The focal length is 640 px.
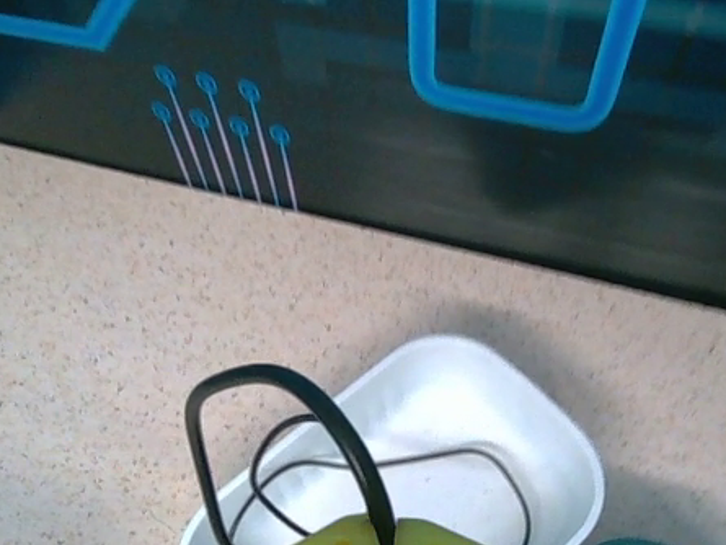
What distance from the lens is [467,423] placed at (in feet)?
1.484

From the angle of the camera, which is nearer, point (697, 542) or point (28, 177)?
point (697, 542)

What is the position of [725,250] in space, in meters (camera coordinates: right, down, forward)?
(0.263, -0.016, 0.455)

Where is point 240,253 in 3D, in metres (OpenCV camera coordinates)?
(-0.107, -0.016, 0.566)

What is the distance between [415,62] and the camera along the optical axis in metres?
0.426

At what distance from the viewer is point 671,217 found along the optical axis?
450mm

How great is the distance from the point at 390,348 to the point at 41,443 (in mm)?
274

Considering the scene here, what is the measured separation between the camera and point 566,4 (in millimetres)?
361

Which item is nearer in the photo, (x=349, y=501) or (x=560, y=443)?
(x=560, y=443)

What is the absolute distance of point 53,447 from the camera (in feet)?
1.557

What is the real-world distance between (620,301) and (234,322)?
0.314m

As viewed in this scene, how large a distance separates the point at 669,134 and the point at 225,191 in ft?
1.248

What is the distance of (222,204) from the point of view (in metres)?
0.600

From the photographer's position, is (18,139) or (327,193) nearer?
(327,193)

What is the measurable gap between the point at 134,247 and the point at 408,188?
0.827ft

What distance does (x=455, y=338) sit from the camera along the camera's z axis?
424 mm

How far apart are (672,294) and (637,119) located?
0.574 ft

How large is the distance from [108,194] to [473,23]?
0.391 metres

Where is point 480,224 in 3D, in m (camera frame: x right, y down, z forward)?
(0.096, -0.039, 0.524)

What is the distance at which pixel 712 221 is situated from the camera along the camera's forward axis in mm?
441

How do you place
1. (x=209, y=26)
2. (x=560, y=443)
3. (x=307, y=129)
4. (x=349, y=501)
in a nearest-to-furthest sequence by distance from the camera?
(x=560, y=443)
(x=349, y=501)
(x=209, y=26)
(x=307, y=129)

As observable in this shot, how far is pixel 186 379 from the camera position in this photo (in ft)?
1.635

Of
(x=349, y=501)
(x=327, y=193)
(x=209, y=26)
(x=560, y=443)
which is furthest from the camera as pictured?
(x=327, y=193)
